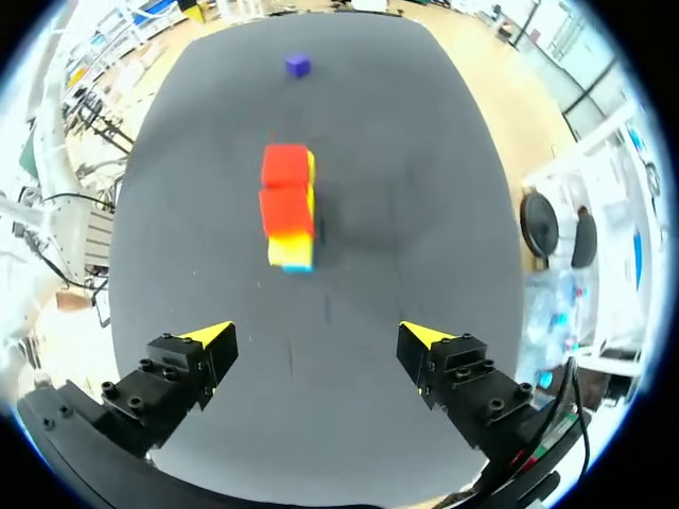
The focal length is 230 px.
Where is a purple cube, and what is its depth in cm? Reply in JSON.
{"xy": [298, 66], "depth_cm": 27.5}
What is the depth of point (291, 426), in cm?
22.0
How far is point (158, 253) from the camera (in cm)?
25.9
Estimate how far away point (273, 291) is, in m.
0.248
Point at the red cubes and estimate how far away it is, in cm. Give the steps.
Pixel: (288, 191)
Endpoints: (262, 213), (311, 211)
Size in pixels = √((311 - 262)² + (213 - 211)²) = 49 px
True size ≈ 3.2 cm
Distance from the camera = focal length · true size / size in pixels = 230 · 3.2 / 49 = 15.0 cm
